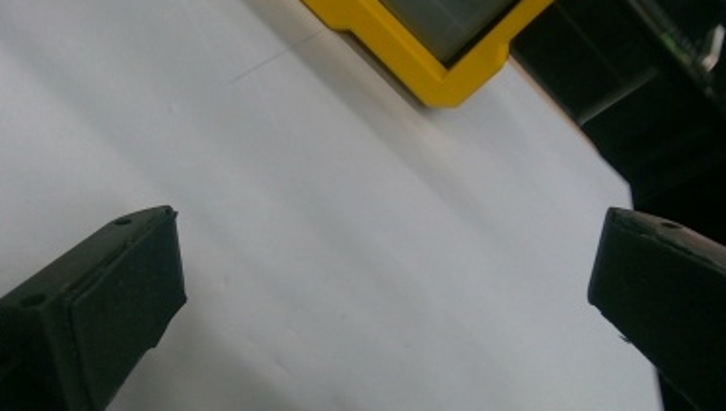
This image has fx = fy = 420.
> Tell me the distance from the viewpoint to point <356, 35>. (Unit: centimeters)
23.9 cm.
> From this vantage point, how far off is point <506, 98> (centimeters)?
33.7 cm.
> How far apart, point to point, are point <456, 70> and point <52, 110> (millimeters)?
171 mm.
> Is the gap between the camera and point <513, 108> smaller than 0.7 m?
Yes.
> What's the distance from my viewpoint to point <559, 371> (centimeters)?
19.7 cm.
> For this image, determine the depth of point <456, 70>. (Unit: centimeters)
21.3 cm.
